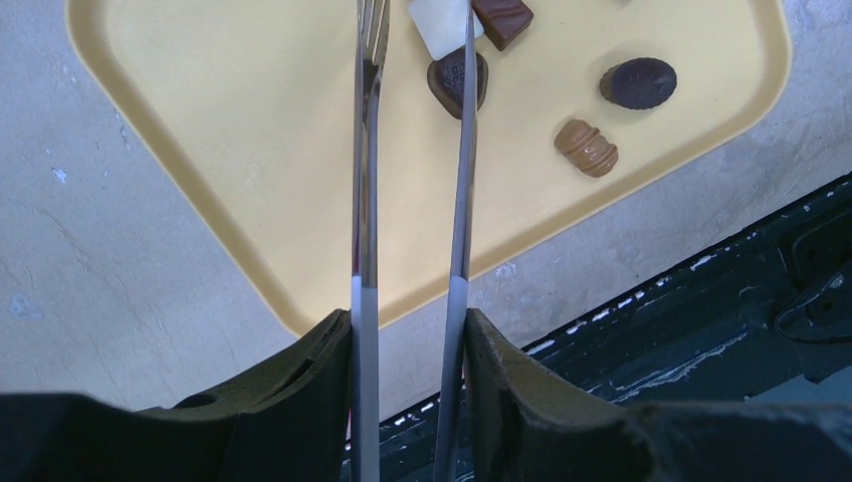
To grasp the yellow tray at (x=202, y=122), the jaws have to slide left.
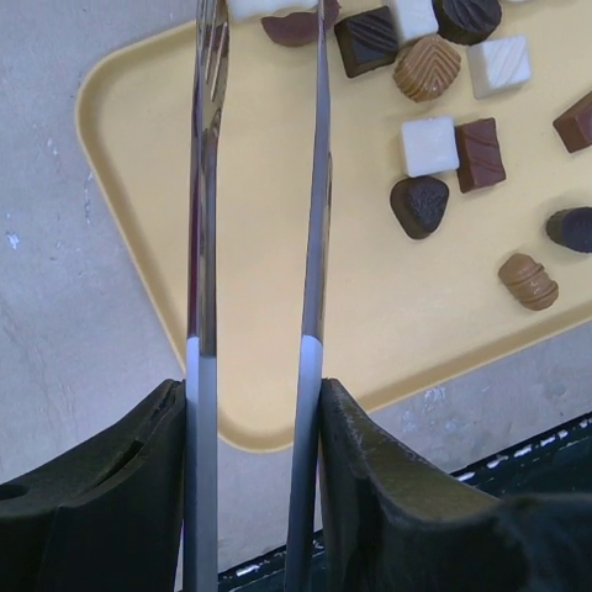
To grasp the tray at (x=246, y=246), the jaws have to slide left.
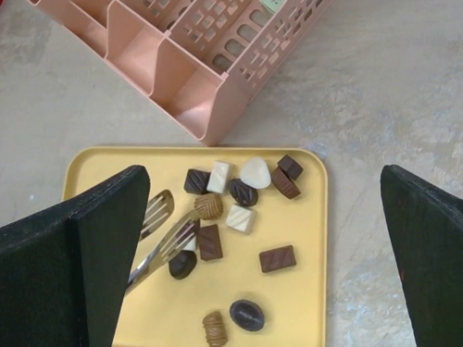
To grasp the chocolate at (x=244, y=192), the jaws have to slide left.
